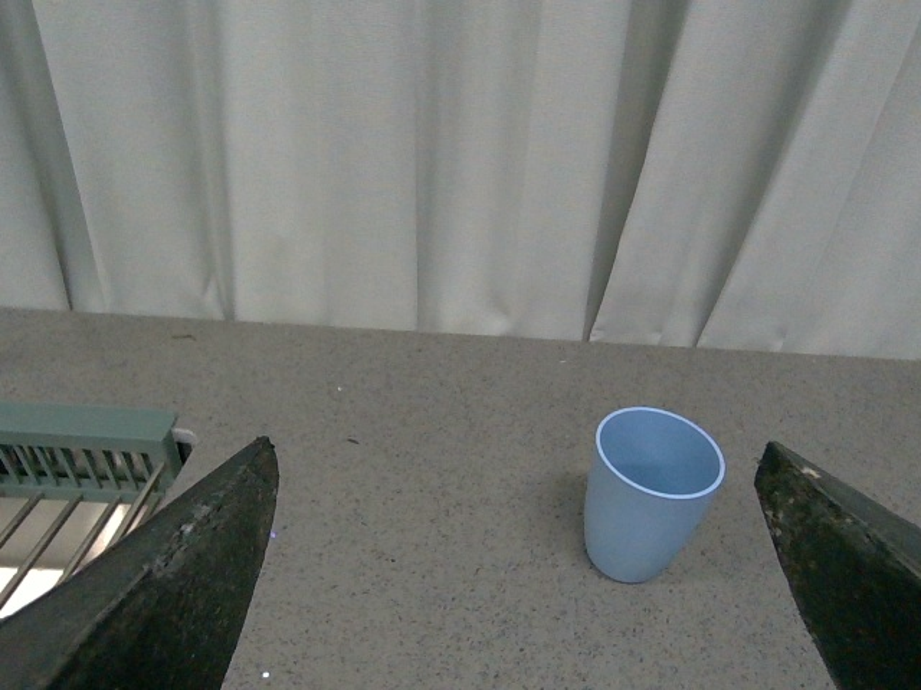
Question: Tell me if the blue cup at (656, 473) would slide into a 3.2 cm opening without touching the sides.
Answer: no

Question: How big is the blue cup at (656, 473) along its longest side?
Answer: around 11.7 cm

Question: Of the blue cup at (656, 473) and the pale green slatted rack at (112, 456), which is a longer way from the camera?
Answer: the pale green slatted rack

